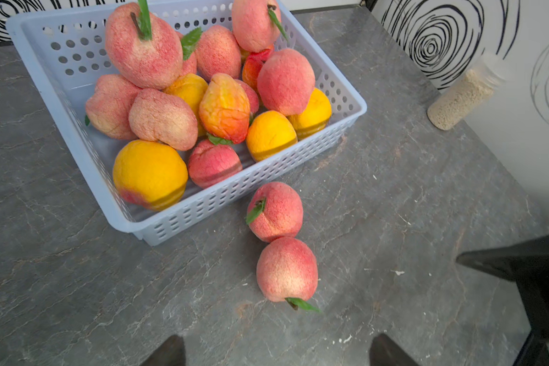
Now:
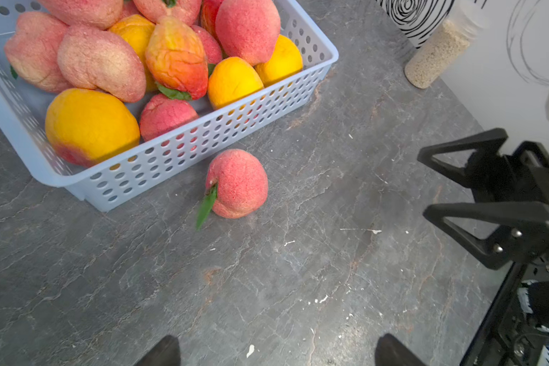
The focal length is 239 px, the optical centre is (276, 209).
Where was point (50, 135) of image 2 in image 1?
[117, 181]
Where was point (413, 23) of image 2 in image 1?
[435, 66]
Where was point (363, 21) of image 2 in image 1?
[387, 65]
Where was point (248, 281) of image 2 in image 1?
[276, 317]
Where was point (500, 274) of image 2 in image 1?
[527, 323]
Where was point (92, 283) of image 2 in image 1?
[140, 311]
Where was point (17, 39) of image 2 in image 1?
[96, 99]
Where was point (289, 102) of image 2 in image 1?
[319, 147]
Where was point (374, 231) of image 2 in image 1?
[397, 272]
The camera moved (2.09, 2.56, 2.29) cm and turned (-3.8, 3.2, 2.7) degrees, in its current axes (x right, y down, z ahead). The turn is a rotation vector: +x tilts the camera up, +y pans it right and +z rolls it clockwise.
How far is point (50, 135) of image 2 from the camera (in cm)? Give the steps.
In image 1: (117, 181)
Lens distortion: small
Without the rotation = (117, 181) rotated by (3.8, -3.2, -2.7) degrees = (94, 172)
Disparity in x = 94 - 50 = 44 px
Pixels from centre = 94 - 276 = -182 px
Depth = (focal length * move right - pixels from centre * move ahead) / disparity = (239 * 2.09 - (-182) * 2.29) / 44 = (499.51 - (-416.78)) / 44 = 916.29 / 44 = 20.8 cm
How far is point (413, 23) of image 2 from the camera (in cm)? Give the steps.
In image 1: (435, 66)
Lens distortion: small, but non-square pixels can throw off triangulation
Estimated depth: about 58.6 cm
